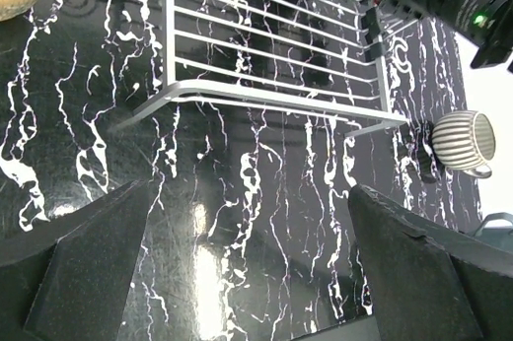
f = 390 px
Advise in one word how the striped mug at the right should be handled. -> Gently
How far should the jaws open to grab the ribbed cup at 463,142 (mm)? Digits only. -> 109
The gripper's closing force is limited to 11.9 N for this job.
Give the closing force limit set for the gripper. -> 11.9 N
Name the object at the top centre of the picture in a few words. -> A white wire rack
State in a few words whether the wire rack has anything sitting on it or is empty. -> It looks empty
